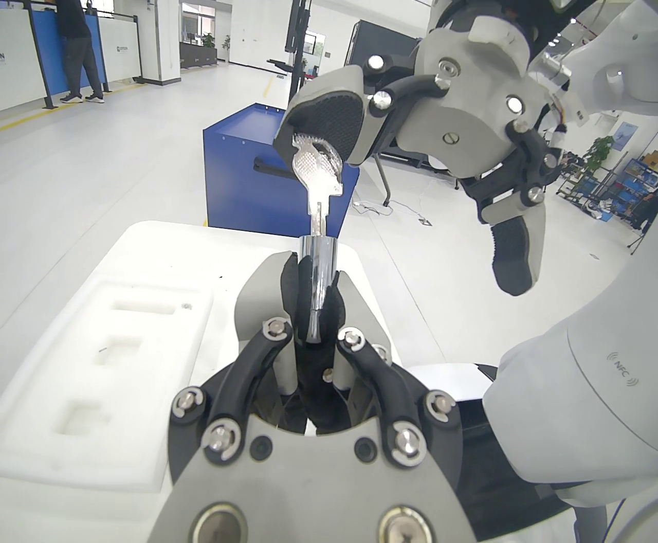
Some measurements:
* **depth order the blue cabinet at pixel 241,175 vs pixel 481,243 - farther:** pixel 481,243
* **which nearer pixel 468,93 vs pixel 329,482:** pixel 329,482
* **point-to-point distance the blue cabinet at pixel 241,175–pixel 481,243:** 2.7 m
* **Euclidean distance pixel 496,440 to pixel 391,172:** 3.7 m
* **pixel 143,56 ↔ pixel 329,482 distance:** 6.6 m
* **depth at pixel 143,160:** 2.2 m
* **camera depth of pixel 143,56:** 4.1 m
